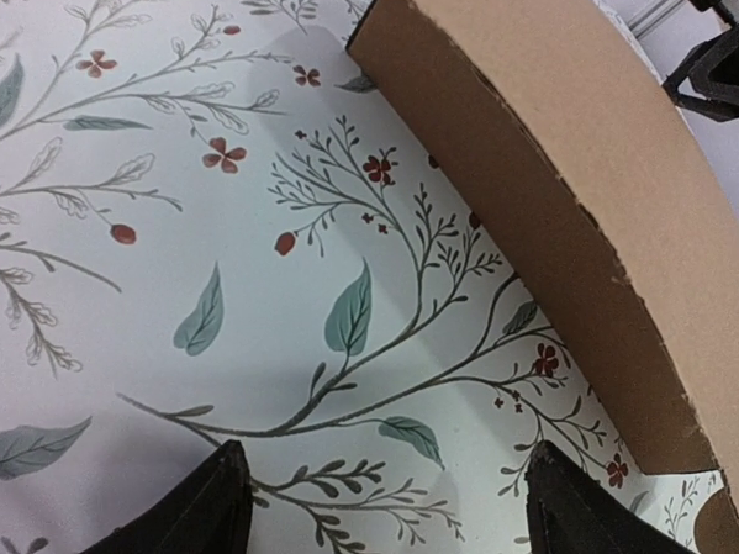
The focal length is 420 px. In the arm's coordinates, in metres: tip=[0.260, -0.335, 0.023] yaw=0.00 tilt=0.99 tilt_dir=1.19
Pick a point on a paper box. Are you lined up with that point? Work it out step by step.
Paper box: at (557, 135)
Where the gripper would land if lowered straight down: (350, 464)
Gap right in the picture: about 0.017 m
Gap up in the picture: about 0.072 m
Picture right, in the arm's axes = (cos(yaw), sin(yaw)) = (cos(0.00), sin(0.00)) = (1.000, 0.000)
Picture up, in the arm's axes = (-sin(yaw), cos(yaw)) = (0.000, 1.000)
Move = gap right * picture right + gap up * picture up = 0.017 * (1.000, 0.000) + 0.072 * (0.000, 1.000) = (0.017, 0.072) m
Target = tip + move = (0.260, -0.335) + (0.017, 0.072) = (0.277, -0.263) m
Distance to move = sqrt(0.017^2 + 0.072^2) = 0.074 m
Lined up (within 0.02 m)? 0.074 >= 0.02, so no
